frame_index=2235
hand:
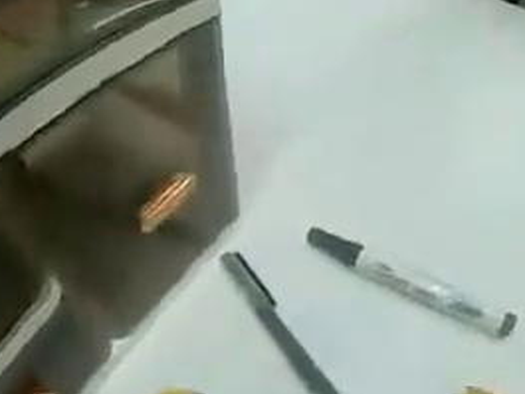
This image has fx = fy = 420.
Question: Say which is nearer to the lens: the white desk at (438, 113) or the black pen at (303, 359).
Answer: black pen

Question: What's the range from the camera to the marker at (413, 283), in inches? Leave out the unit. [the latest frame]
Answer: 8.8

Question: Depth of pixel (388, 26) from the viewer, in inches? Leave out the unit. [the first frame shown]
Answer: 17.3

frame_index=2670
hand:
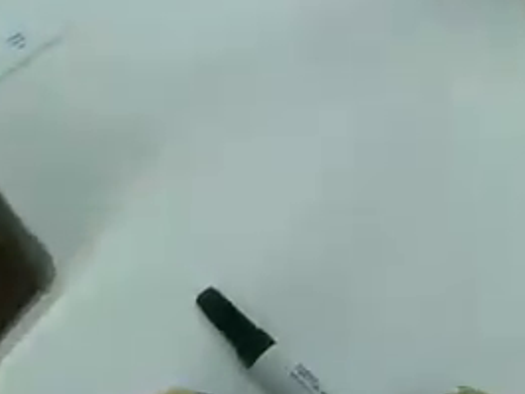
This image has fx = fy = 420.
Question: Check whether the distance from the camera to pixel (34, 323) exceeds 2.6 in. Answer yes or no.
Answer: Yes

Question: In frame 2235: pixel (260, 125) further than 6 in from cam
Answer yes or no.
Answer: Yes

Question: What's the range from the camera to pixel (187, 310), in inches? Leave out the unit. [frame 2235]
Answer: 8.9

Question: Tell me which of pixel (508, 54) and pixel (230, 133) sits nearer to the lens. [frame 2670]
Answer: pixel (230, 133)

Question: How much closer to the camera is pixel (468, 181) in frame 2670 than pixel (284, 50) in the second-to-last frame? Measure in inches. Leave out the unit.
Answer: 8.0

